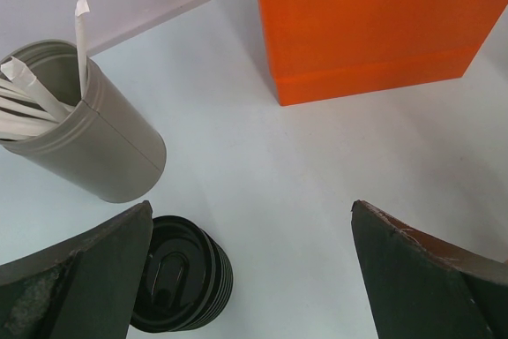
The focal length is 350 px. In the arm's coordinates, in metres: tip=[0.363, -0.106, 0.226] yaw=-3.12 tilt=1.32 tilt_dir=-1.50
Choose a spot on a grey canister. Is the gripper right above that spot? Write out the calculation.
Grey canister: at (105, 149)
Spot straight below the gripper: (291, 276)
Offset right in the picture ≈ -0.155 m
Offset up in the picture ≈ 0.101 m
Picture right, in the arm's axes = (cos(yaw), sin(yaw)) = (cos(-3.12), sin(-3.12)) = (-1.000, -0.022)
Picture up, in the arm's axes = (-sin(yaw), cos(yaw)) = (0.022, -1.000)
Move = offset right × picture right + offset up × picture up = -0.155 × (-1.000, -0.022) + 0.101 × (0.022, -1.000) = (0.157, -0.098) m
New position = tip + move = (0.363, -0.106) + (0.157, -0.098) = (0.520, -0.204) m
Length of the move = √(0.157² + (-0.098)²) = 0.185 m
Lined up (within 0.02 m)? 0.185 ≥ 0.02, so no
